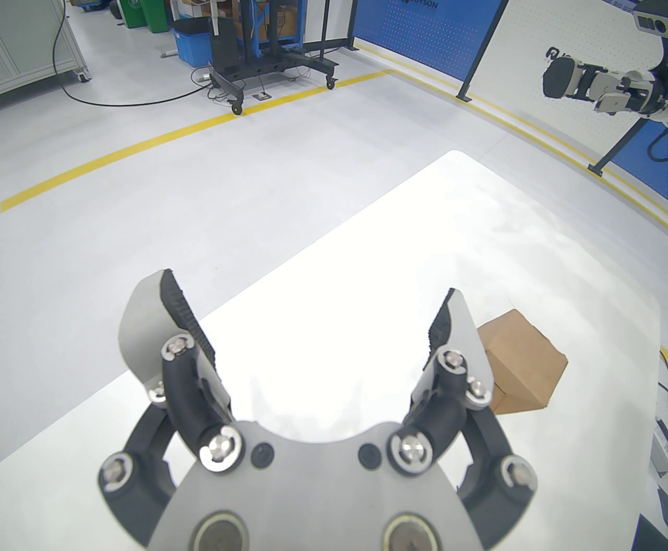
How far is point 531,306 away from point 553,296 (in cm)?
6.9

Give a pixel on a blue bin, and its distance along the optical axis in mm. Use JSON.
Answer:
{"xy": [191, 37], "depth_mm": 1939}

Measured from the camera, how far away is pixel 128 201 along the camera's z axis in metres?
1.187

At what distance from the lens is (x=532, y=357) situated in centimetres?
26.0

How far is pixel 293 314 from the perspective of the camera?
0.329 m

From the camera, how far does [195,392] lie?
0.240ft

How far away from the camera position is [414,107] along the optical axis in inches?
87.11

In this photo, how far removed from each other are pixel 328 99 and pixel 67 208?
1997mm

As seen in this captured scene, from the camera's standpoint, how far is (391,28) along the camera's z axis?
2.552 meters

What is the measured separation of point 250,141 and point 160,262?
101.7 centimetres

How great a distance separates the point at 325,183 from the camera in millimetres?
1440

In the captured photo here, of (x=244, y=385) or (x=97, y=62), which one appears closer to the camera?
(x=244, y=385)

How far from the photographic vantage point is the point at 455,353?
0.084 meters

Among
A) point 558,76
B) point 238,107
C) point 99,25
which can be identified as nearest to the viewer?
point 558,76

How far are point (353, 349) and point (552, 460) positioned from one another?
287 millimetres

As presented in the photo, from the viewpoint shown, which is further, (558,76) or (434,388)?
(558,76)

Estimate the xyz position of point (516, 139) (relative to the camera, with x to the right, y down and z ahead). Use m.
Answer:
(1.830, -1.299, 2.190)

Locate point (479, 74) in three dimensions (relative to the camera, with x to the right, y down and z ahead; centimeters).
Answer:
(160.1, -204.6, 232.6)

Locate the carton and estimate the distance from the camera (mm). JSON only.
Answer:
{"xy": [528, 364], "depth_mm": 255}
